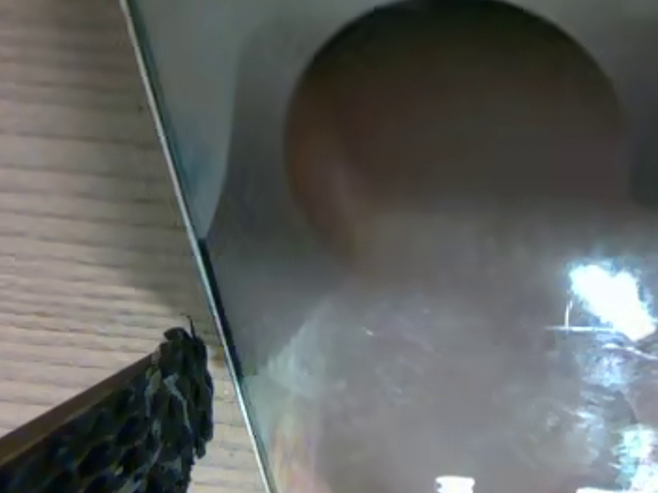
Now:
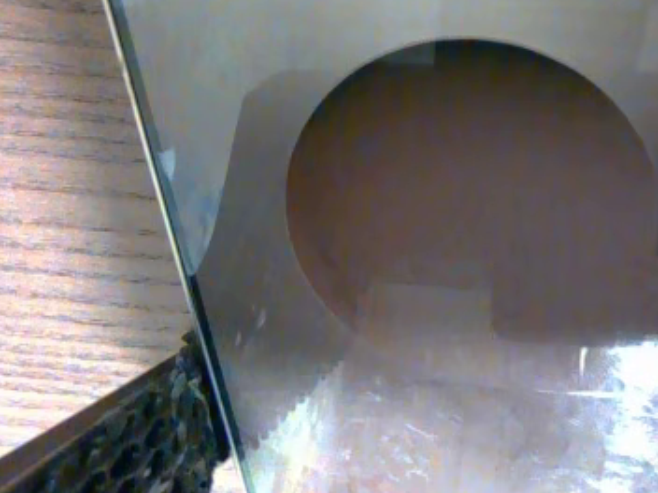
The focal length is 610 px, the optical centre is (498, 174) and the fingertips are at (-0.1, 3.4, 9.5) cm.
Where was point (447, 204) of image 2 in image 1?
[431, 151]
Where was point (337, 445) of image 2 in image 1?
[332, 376]
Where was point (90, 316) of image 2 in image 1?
[98, 258]
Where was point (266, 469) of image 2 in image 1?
[266, 397]
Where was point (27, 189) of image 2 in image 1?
[33, 136]
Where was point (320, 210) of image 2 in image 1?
[314, 164]
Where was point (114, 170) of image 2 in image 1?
[118, 119]
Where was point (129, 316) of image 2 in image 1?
[136, 258]
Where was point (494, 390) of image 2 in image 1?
[478, 325]
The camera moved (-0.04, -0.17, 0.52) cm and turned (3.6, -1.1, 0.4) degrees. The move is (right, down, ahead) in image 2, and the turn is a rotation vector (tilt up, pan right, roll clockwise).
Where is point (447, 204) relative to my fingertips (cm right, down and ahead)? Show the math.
Match in image 1: (431, 151)
Lens distortion: small
Corrected for the turn = (431, 151) rotated by (-3.6, 1.1, -0.4) degrees = (443, 190)
Disparity in y = 190 - 204 = -14 px
Pixels from centre = 190 - 174 = 16 px
Depth = (focal length × move down - pixels from centre × move ahead) / disparity = (610 × (-0.17) - 16 × 0.52) / (-14) = (-103.7 - 8.32) / (-14) = -112.02 / (-14) = 8.0 cm
Right of the camera = (x - centre x) × depth / focal length = (447 - 498) × 8.0 / 610 = -0.7 cm
Down from the camera = (y - centre y) × depth / focal length = (204 - 174) × 8.0 / 610 = 0.4 cm
Offset = (right, down, depth) - fingertips = (-0.7, 0.4, 8.0) - (-0.1, 3.4, 9.5) = (-0.6, -3.0, -1.5) cm
Between the fingers? no
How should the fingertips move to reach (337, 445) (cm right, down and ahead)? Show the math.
Match in image 1: (332, 376)
Lens distortion: small
Corrected for the turn = (332, 376) rotated by (-3.6, 1.1, -0.4) degrees = (342, 419)
Disparity in y = 419 - 445 = -26 px
Pixels from centre = 419 - 174 = 245 px
Depth = (focal length × move down - pixels from centre × move ahead) / disparity = (610 × (-0.17) - 245 × 0.52) / (-26) = (-103.7 - 127.4) / (-26) = -231.1 / (-26) = 8.9 cm
Right of the camera = (x - centre x) × depth / focal length = (337 - 498) × 8.9 / 610 = -2.3 cm
Down from the camera = (y - centre y) × depth / focal length = (445 - 174) × 8.9 / 610 = 4.0 cm
Offset = (right, down, depth) - fingertips = (-2.3, 4.0, 8.9) - (-0.1, 3.4, 9.5) = (-2.2, 0.6, -0.6) cm
Between the fingers? maybe
